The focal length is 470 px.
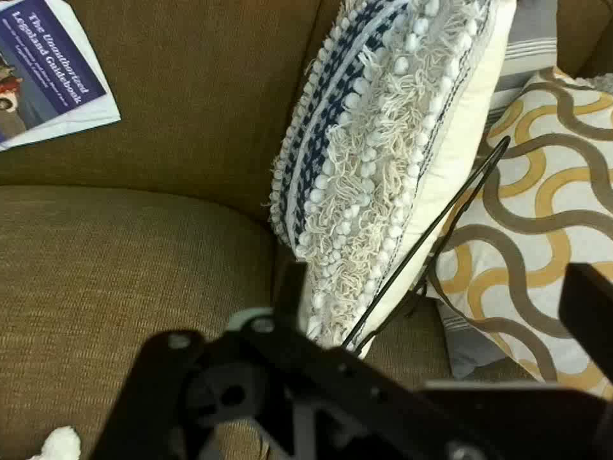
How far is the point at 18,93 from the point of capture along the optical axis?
76.8 centimetres

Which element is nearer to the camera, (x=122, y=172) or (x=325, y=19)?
(x=325, y=19)

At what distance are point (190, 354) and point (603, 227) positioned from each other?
517mm

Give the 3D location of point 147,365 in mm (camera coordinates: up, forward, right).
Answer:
(-29, 103, -34)

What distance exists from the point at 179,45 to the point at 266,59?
13.5 centimetres

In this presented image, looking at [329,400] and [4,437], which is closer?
[329,400]

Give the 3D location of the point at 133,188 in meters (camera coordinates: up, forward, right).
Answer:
(0.073, 0.864, -0.307)

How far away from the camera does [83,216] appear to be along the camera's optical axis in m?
0.764

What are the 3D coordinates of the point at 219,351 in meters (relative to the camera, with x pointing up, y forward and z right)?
(-0.029, 0.115, -0.021)

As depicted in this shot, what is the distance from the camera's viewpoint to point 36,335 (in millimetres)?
624

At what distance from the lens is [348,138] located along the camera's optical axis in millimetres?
518

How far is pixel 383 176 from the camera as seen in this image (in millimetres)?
470

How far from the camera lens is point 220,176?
862 mm

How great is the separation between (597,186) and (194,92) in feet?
1.997

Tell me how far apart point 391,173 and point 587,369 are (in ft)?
0.949

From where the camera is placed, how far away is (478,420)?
0.085 m

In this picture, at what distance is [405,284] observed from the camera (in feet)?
1.843

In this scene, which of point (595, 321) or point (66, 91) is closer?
point (595, 321)

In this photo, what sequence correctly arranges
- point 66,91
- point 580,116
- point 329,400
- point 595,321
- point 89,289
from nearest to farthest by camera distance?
point 329,400, point 595,321, point 580,116, point 89,289, point 66,91

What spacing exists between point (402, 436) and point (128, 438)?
4.7cm

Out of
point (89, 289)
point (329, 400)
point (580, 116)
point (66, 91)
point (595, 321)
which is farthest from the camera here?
point (66, 91)

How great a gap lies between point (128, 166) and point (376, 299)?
21.07 inches

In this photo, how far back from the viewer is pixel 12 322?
0.629 m
